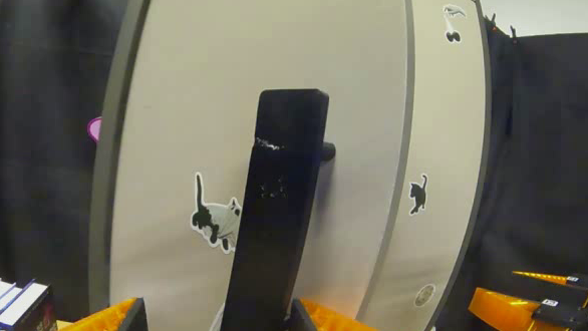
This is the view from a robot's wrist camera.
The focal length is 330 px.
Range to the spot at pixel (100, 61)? about 20.6 inches
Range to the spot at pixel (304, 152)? about 5.0 inches
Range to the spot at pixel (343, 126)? about 5.7 inches
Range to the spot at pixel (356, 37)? about 5.6 inches
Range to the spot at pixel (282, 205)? about 5.1 inches
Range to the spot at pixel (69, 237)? about 21.3 inches
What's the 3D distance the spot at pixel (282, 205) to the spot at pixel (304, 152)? about 1.0 inches
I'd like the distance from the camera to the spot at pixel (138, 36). about 9.9 inches
